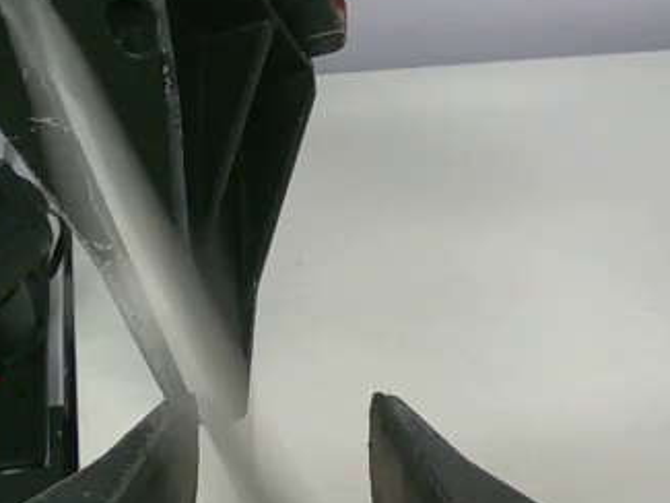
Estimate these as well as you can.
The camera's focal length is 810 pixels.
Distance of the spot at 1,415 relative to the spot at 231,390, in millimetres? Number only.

389

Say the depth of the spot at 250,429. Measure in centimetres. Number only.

50.9

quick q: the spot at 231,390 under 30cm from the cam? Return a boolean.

true

